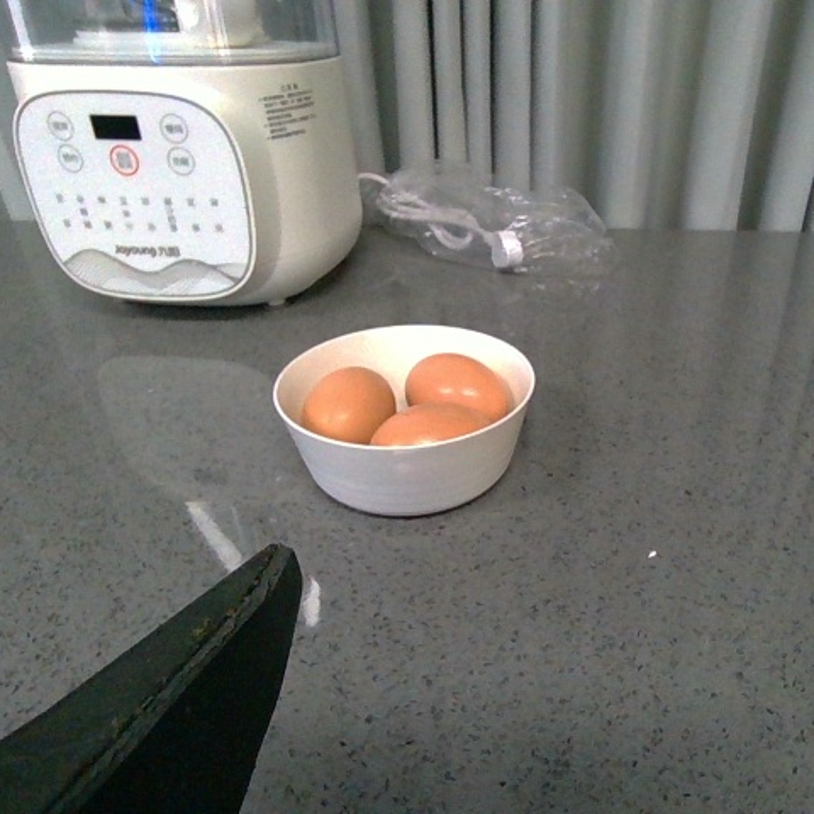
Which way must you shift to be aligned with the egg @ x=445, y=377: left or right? Left
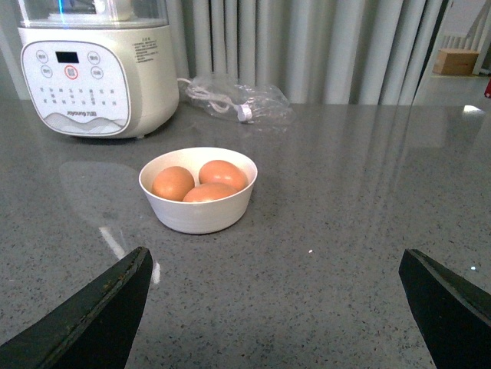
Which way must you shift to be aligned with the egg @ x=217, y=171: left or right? Left
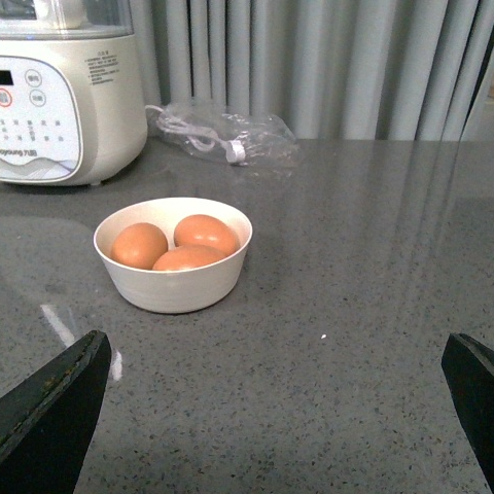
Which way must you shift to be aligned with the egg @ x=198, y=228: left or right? Left
